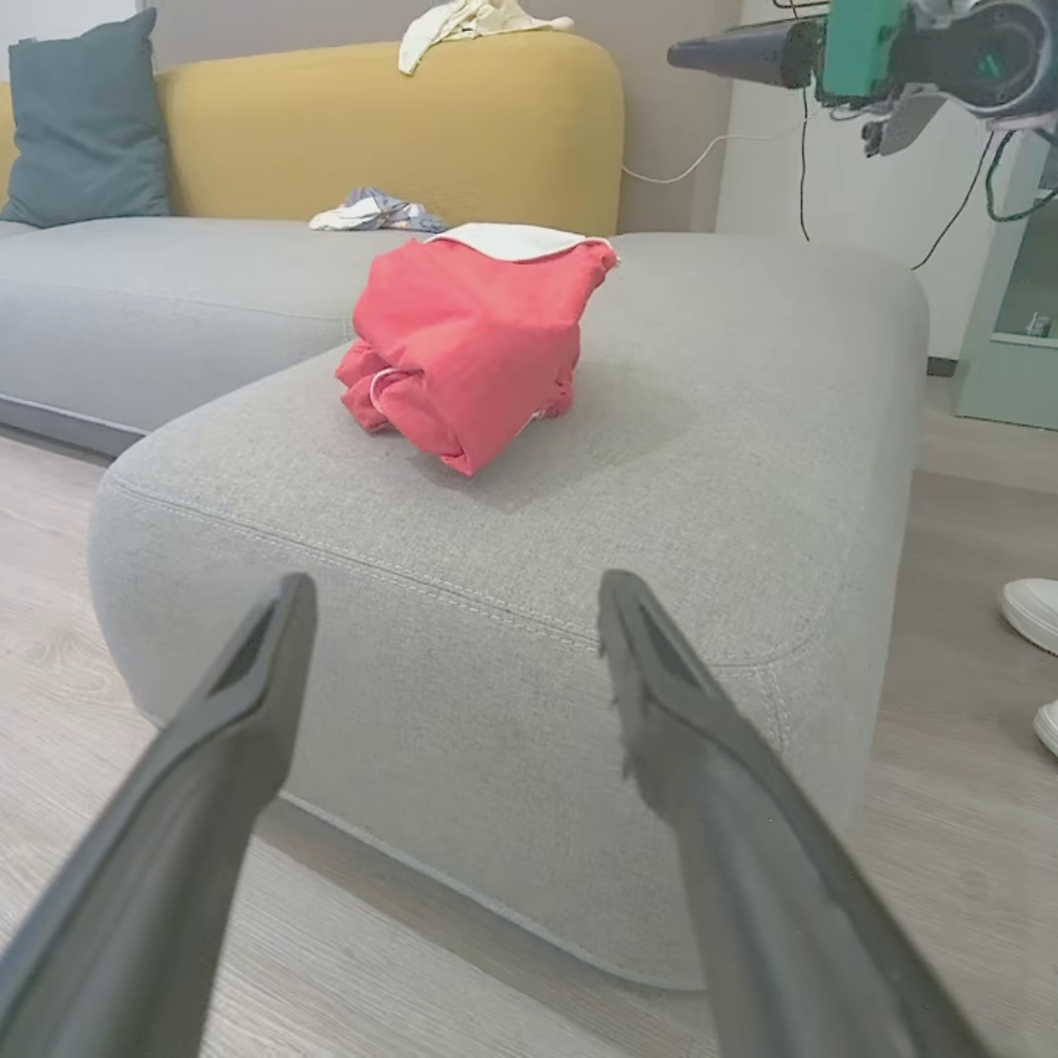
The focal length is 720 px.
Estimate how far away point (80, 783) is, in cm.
69.6
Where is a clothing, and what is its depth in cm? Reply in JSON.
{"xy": [459, 362], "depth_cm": 40.5}
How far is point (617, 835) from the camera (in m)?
0.376
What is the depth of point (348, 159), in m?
1.456
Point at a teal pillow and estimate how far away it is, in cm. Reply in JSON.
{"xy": [93, 134], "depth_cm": 158.3}
